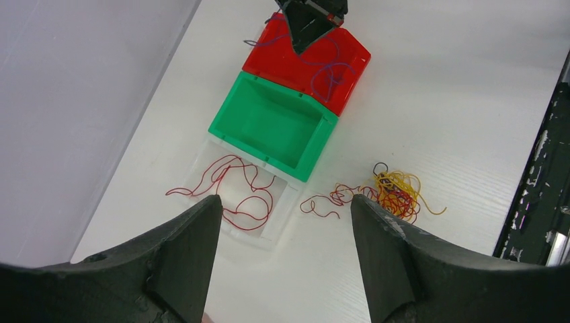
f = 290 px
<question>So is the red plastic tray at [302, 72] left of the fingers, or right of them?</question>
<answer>Right</answer>
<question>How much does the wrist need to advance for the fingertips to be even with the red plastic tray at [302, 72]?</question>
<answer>34.8 cm</answer>
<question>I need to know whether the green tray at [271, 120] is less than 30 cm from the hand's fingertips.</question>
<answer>No</answer>
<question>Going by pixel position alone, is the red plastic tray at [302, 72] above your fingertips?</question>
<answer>Yes</answer>
